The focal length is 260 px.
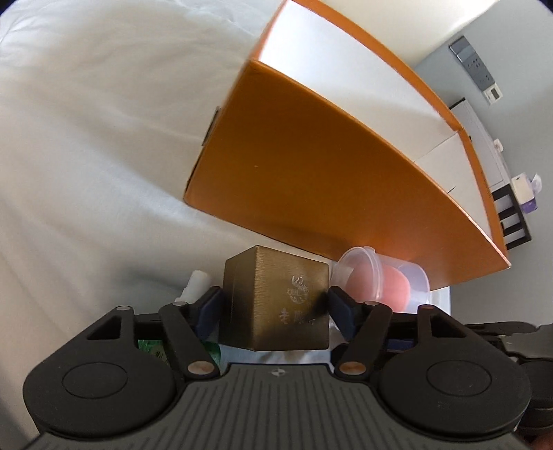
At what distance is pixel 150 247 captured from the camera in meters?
0.143

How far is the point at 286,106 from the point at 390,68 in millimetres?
236

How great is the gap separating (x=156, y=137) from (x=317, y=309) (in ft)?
0.519

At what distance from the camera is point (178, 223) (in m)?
0.158

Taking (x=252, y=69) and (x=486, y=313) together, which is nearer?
(x=252, y=69)

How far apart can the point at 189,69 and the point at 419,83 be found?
0.255 metres

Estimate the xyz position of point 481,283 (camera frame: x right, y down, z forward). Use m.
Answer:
(0.769, 0.200, 0.720)

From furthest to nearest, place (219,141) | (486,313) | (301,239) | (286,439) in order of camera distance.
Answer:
(486,313), (301,239), (219,141), (286,439)

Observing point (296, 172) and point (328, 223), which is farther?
point (328, 223)

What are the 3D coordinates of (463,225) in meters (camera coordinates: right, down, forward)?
(0.120, -0.003, 0.134)

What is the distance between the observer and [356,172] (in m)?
0.112

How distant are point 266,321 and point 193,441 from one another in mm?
77

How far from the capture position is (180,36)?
21.8 centimetres

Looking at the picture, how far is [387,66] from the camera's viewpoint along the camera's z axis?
0.229 m

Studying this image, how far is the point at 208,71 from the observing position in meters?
0.212

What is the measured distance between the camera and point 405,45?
1.816 ft

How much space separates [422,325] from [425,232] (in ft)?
0.307

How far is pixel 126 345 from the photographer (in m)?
0.062

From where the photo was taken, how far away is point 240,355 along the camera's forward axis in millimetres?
141

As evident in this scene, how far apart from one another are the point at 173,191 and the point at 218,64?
0.158 meters

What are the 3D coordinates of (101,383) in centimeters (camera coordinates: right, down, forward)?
(-4.3, 3.8, 4.5)

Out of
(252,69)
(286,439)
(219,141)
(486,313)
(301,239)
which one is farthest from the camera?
(486,313)

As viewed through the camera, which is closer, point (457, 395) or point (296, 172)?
point (457, 395)
